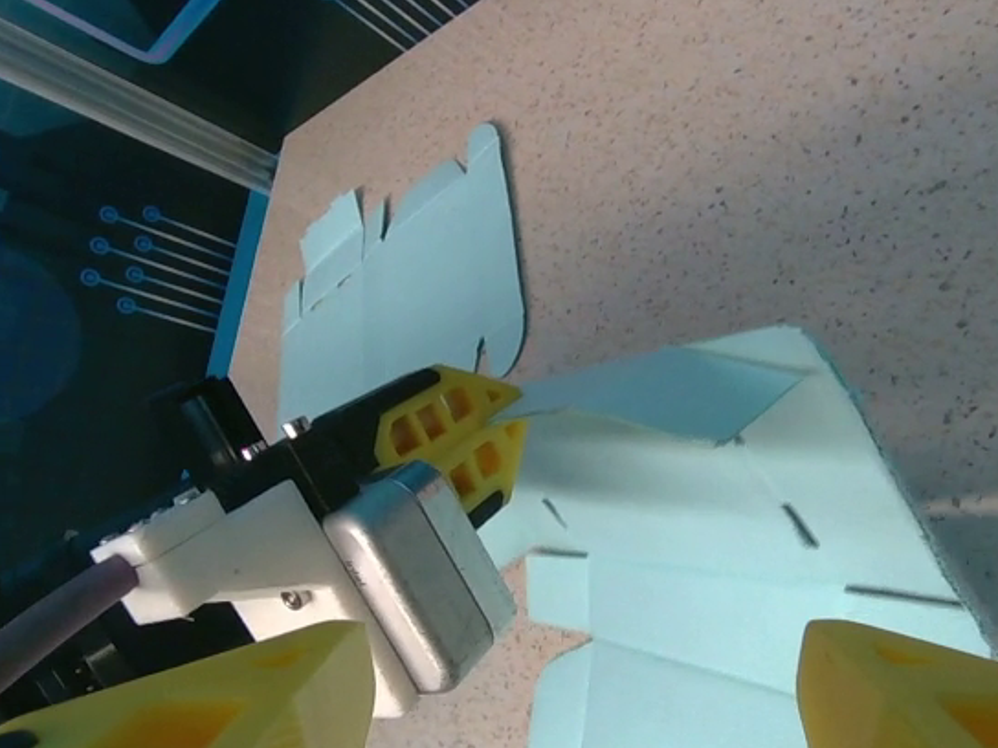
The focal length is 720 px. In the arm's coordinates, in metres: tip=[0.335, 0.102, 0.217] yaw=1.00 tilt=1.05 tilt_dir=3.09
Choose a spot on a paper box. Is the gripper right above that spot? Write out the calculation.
Paper box: at (718, 567)
Where the gripper would land: (995, 667)
Gap right in the picture ≈ -0.092 m
Gap up in the picture ≈ 0.041 m
Picture right, in the arm's axes = (cos(yaw), sin(yaw)) = (cos(1.00), sin(1.00)) = (0.540, 0.841)
Picture up, in the arm's axes = (-sin(yaw), cos(yaw)) = (-0.841, 0.540)
Move = gap right · picture right + gap up · picture up = -0.092 · (0.540, 0.841) + 0.041 · (-0.841, 0.540) = (-0.084, -0.055) m
New position = tip + move = (0.335, 0.102) + (-0.084, -0.055) = (0.251, 0.047) m
Length of the move = √((-0.084)² + (-0.055)²) = 0.100 m
Lined up (within 0.02 m)? 0.100 ≥ 0.02, so no
